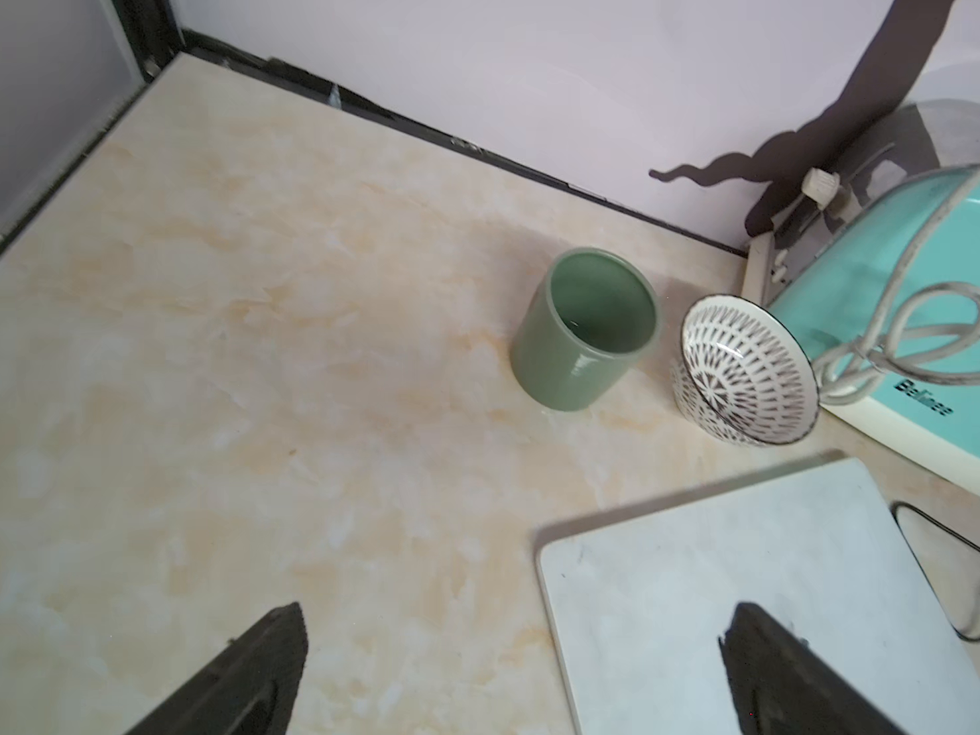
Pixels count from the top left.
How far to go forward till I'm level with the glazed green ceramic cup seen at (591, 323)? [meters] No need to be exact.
0.25 m
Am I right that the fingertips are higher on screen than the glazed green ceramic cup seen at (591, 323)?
no
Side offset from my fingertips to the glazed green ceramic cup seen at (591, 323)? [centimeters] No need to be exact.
6 cm right
